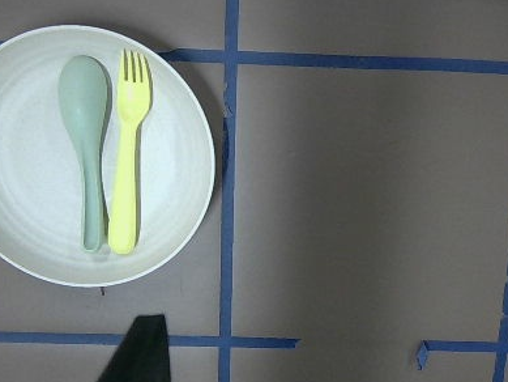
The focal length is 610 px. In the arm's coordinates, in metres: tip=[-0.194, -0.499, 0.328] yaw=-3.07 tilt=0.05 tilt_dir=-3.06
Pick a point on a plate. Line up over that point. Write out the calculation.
Plate: at (12, 162)
Spot straight below the gripper: (308, 143)
Offset right in the image ≈ -0.228 m
Offset up in the image ≈ -0.010 m
Image right, in the arm's axes = (cos(yaw), sin(yaw)) = (cos(-3.07), sin(-3.07)) = (-0.997, -0.072)
Image up, in the arm's axes = (-sin(yaw), cos(yaw)) = (0.072, -0.997)
Move = offset right · image right + offset up · image up = -0.228 · (-0.997, -0.072) + (-0.010) · (0.072, -0.997) = (0.227, 0.026) m
Goal = tip + move = (-0.194, -0.499) + (0.227, 0.026) = (0.033, -0.473) m
Distance to move = √(0.227² + 0.026²) = 0.228 m
Lined up before the move (within 0.02 m)? 0.228 ≥ 0.02, so no
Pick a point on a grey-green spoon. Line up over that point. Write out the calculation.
Grey-green spoon: at (81, 86)
Spot straight below the gripper: (308, 143)
Offset right in the image ≈ -0.166 m
Offset up in the image ≈ 0.048 m
Image right, in the arm's axes = (cos(yaw), sin(yaw)) = (cos(-3.07), sin(-3.07)) = (-0.997, -0.072)
Image up, in the arm's axes = (-sin(yaw), cos(yaw)) = (0.072, -0.997)
Move = offset right · image right + offset up · image up = -0.166 · (-0.997, -0.072) + 0.048 · (0.072, -0.997) = (0.169, -0.036) m
Goal = tip + move = (-0.194, -0.499) + (0.169, -0.036) = (-0.025, -0.535) m
Distance to move = √(0.169² + (-0.036)²) = 0.173 m
Lined up before the move (within 0.02 m)? 0.173 ≥ 0.02, so no
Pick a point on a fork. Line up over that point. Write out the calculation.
Fork: at (133, 73)
Spot straight below the gripper: (308, 143)
Offset right in the image ≈ -0.128 m
Offset up in the image ≈ 0.056 m
Image right, in the arm's axes = (cos(yaw), sin(yaw)) = (cos(-3.07), sin(-3.07)) = (-0.997, -0.072)
Image up, in the arm's axes = (-sin(yaw), cos(yaw)) = (0.072, -0.997)
Move = offset right · image right + offset up · image up = -0.128 · (-0.997, -0.072) + 0.056 · (0.072, -0.997) = (0.132, -0.047) m
Goal = tip + move = (-0.194, -0.499) + (0.132, -0.047) = (-0.062, -0.546) m
Distance to move = √(0.132² + (-0.047)²) = 0.140 m
Lined up before the move (within 0.02 m)? 0.140 ≥ 0.02, so no
